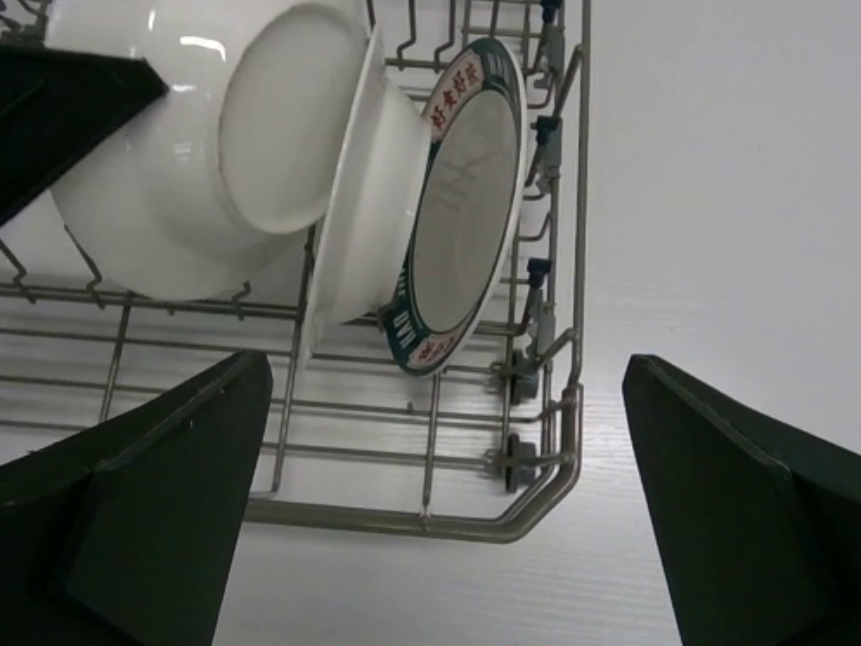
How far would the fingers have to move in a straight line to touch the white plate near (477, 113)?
About 0.246 m.
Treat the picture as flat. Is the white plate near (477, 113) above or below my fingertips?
Above.
